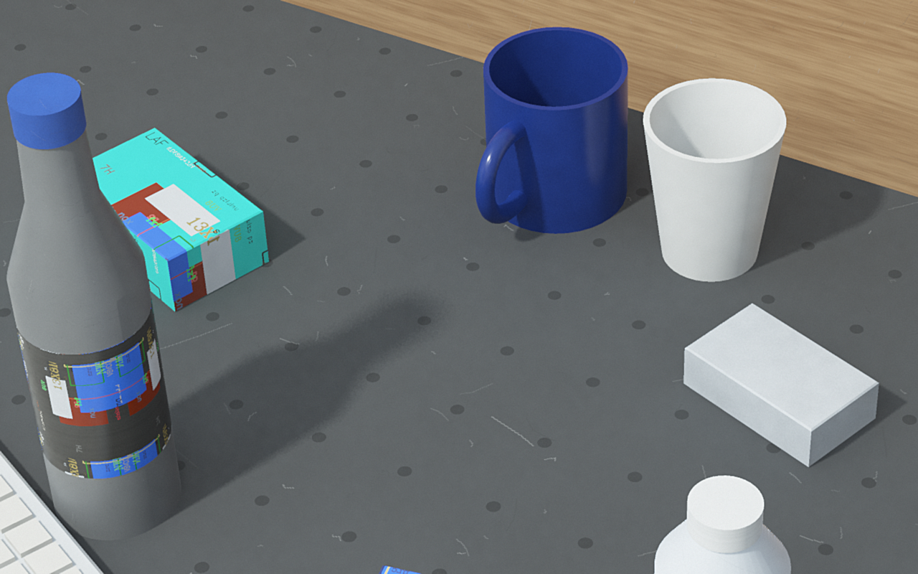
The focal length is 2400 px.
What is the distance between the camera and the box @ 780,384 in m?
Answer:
1.13
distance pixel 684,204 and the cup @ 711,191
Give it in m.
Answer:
0.02
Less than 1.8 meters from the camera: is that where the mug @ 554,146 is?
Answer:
yes
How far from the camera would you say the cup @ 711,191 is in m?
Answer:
1.18
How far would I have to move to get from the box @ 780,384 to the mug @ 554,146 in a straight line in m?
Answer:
0.18
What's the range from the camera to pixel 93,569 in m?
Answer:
1.07
